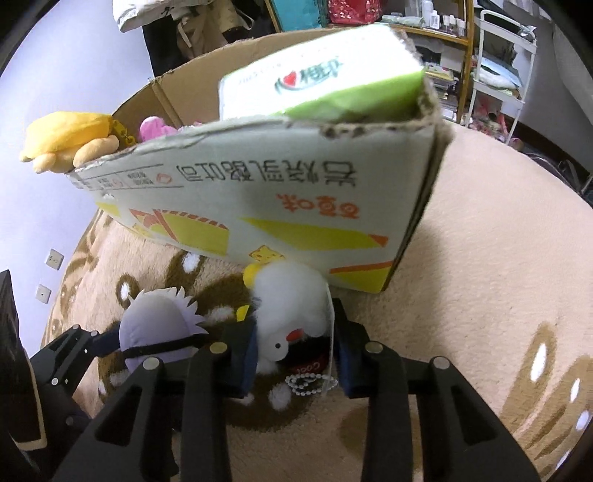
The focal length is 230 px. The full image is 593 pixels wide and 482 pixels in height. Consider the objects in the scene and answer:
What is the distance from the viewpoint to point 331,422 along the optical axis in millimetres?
105

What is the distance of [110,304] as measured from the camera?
0.180 metres

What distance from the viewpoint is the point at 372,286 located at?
0.118 metres

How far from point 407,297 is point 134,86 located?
1.231 m

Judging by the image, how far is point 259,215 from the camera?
3.21 inches

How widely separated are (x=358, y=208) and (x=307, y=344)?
68 mm

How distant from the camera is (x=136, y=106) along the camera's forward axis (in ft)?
0.521

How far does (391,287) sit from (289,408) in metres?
0.098

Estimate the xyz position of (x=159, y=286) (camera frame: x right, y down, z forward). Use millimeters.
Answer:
(-117, 35, 170)

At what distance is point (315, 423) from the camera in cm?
10.6

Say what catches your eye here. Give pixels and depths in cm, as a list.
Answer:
- cardboard box (296, 193): 6.4 cm
- rug (481, 259): 12.1 cm
- white fluffy toy (292, 307): 9.5 cm

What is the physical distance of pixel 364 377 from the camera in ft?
0.216

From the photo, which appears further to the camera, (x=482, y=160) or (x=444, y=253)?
(x=482, y=160)

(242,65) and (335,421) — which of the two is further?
(242,65)

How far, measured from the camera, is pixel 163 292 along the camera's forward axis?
143mm

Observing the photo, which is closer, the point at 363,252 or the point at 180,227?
the point at 363,252

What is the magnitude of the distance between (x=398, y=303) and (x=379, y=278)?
3.4 centimetres

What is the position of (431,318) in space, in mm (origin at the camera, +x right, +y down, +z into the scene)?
(82, 44, 116)
